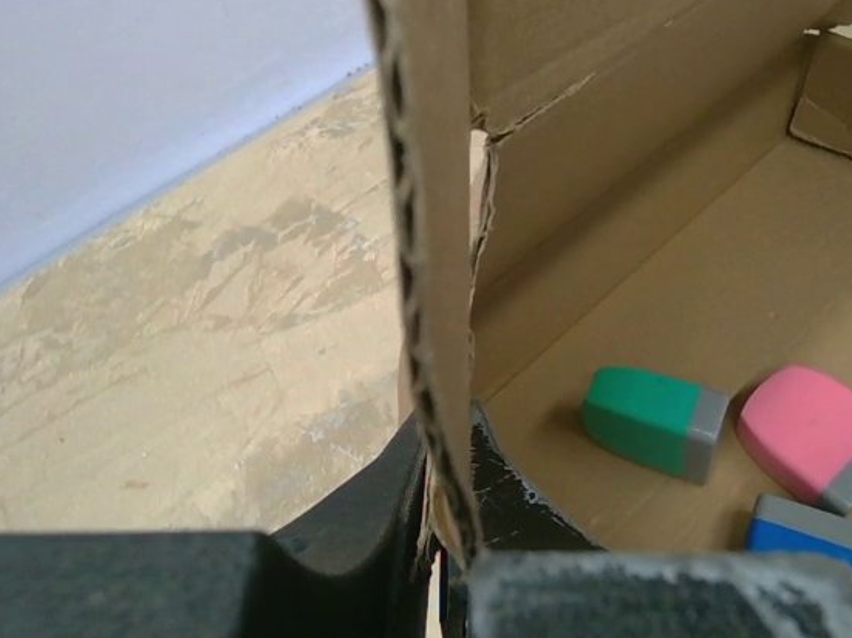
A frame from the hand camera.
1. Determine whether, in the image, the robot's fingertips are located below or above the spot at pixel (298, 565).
Above.
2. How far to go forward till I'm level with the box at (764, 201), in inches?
7.0in.
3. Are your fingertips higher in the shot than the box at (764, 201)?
No.
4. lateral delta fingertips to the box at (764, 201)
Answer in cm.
14.8cm to the right.
